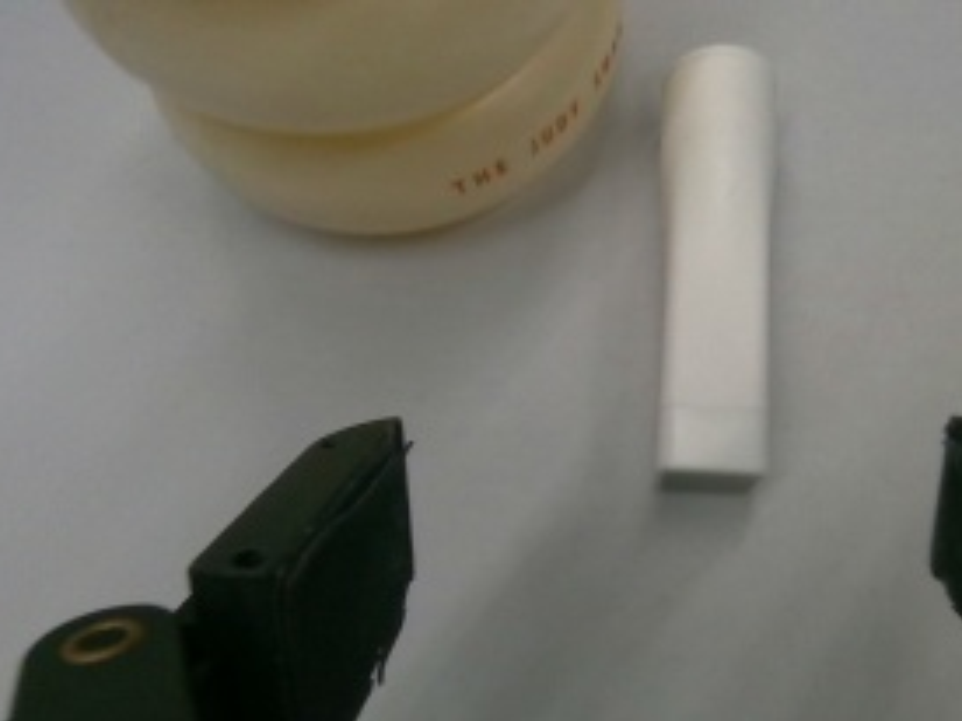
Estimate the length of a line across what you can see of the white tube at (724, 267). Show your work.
Real size: about 1.9 cm
Edge pixels: (664, 267), (766, 268)
Size in pixels = sqrt((766 - 664)^2 + (268 - 267)^2) = 102 px
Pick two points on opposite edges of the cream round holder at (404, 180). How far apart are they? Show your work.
Real size: about 7.8 cm
Edge pixels: (224, 178), (603, 92)
Size in pixels = sqrt((603 - 224)^2 + (178 - 92)^2) = 389 px
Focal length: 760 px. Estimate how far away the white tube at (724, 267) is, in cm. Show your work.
Distance = focal length * real size / size in pixels = 760 * 1.9 / 102 = 14.2 cm
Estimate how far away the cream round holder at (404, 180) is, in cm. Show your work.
Distance = focal length * real size / size in pixels = 760 * 7.8 / 389 = 15.2 cm
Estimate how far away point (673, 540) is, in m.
0.146
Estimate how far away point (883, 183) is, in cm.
17.0
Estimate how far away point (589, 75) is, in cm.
15.1
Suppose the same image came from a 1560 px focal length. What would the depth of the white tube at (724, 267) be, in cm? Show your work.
Distance = focal length * real size / size in pixels = 1560 * 1.9 / 102 = 29.1 cm
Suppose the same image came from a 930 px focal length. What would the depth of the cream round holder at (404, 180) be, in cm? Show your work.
Distance = focal length * real size / size in pixels = 930 * 7.8 / 389 = 18.6 cm
